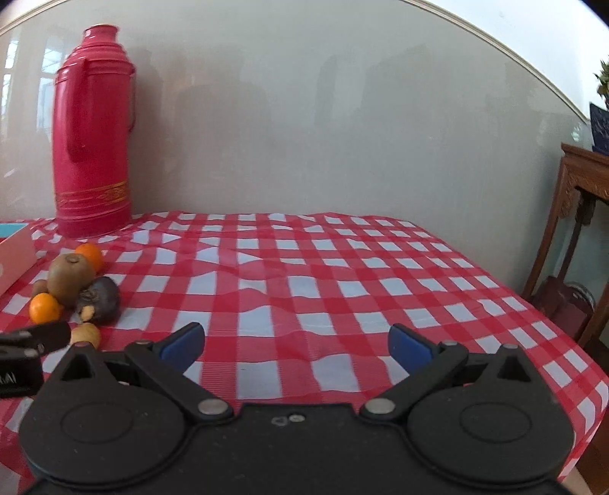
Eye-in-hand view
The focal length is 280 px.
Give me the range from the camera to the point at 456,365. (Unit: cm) Roughly 7.1 centimeters from the viewpoint.
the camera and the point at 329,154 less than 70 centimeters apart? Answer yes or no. Yes
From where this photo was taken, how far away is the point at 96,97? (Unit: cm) Approximately 28.2 centimeters.
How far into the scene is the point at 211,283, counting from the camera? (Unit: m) Its depth is about 0.285 meters.
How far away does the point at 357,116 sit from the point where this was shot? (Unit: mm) Estimated at 503 millimeters.
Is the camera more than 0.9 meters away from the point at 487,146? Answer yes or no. No
